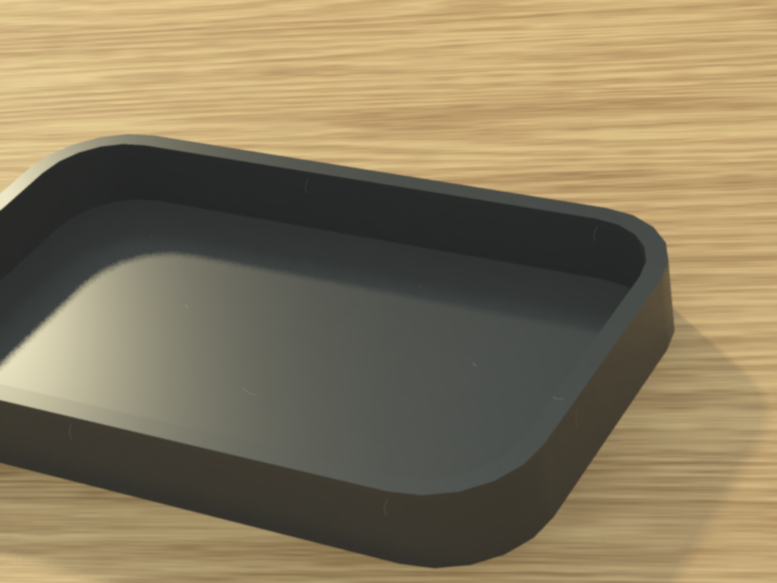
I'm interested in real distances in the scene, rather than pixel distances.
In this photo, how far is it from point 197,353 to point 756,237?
0.586 feet

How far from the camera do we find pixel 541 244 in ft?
2.264

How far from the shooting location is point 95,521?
0.628m

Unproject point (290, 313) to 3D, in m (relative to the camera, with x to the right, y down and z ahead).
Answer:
(-0.031, 0.007, 0.695)

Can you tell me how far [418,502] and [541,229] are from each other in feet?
0.448

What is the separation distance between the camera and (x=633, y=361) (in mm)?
634

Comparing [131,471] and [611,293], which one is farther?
[611,293]

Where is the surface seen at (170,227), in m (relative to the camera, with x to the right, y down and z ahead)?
(-0.073, -0.022, 0.748)

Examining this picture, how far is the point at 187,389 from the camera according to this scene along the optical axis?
2.196ft

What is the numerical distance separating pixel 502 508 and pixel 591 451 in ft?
0.146

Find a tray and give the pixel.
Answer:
(319, 342)

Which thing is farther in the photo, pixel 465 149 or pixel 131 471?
pixel 465 149

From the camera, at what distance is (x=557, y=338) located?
26.14 inches

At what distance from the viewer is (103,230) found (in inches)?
29.62

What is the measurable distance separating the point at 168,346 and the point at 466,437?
0.362 feet

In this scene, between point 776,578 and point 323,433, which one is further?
point 323,433

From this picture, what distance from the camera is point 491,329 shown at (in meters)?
0.673

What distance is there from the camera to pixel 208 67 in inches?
33.30
